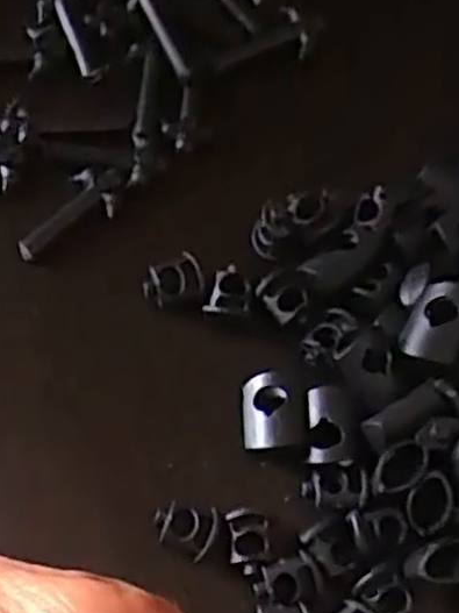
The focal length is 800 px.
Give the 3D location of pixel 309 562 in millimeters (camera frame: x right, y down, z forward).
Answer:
(19, 61, 189)

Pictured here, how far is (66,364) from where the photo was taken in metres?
0.228

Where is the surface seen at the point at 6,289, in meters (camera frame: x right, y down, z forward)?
(-0.062, -0.005, 0.223)

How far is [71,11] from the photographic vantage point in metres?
0.264

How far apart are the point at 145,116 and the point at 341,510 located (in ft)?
0.411

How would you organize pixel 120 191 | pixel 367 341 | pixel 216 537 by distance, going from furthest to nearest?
pixel 120 191 > pixel 367 341 > pixel 216 537

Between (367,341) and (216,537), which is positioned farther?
(367,341)

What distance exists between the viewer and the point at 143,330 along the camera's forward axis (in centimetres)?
22.3

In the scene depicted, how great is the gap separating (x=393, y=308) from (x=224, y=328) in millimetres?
43

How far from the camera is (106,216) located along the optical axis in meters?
0.233

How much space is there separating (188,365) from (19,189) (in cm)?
6.9

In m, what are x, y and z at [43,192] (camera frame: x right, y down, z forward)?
(-0.053, -0.032, 0.232)

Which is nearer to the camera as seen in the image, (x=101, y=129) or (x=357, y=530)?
(x=357, y=530)

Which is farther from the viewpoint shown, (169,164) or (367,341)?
(169,164)

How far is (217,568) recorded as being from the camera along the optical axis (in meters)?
0.189

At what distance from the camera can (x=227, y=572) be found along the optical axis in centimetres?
18.9

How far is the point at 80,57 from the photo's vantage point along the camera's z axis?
10.07 inches

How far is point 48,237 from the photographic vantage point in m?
0.227

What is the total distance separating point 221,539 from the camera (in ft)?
0.625

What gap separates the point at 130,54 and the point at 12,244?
72mm

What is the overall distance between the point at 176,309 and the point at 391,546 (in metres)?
0.082

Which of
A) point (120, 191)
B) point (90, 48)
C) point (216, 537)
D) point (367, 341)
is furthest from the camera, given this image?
point (90, 48)

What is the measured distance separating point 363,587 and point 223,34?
6.78 inches
